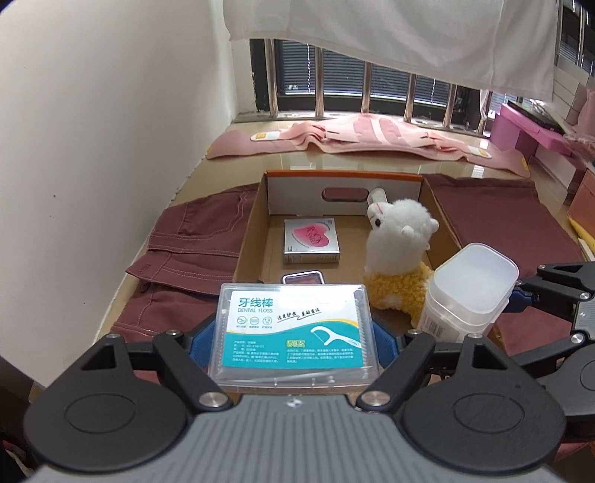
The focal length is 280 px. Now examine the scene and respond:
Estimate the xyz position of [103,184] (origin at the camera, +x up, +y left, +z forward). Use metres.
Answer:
(0.084, 0.248, 0.289)

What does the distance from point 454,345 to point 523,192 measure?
0.602 m

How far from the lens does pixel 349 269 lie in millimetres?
334

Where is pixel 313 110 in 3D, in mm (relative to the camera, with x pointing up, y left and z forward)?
(440, -53, 795)

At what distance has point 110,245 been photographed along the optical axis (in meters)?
0.311

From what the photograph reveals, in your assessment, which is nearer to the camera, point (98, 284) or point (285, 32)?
point (98, 284)

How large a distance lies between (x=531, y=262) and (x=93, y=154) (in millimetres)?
638

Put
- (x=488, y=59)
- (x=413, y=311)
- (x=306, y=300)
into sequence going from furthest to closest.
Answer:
(x=488, y=59), (x=413, y=311), (x=306, y=300)

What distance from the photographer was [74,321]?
23.9 cm

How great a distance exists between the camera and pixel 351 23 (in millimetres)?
496

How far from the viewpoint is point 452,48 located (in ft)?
1.624

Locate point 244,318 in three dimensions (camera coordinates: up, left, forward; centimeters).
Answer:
(-3.3, 2.5, 13.2)

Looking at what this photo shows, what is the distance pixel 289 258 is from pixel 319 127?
43.8cm

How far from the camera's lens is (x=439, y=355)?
0.084 m

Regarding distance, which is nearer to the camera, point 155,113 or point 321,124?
point 155,113

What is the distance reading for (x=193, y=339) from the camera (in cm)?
10.6

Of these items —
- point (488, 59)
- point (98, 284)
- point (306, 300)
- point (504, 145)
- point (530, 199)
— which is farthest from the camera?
point (504, 145)

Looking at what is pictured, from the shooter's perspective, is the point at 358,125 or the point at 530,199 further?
the point at 358,125

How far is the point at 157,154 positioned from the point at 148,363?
42.7 centimetres

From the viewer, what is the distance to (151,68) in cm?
33.9

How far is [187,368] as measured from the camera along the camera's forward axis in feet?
0.235

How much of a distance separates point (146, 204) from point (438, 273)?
0.417m

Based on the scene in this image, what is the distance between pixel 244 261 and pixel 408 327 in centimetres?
18.4
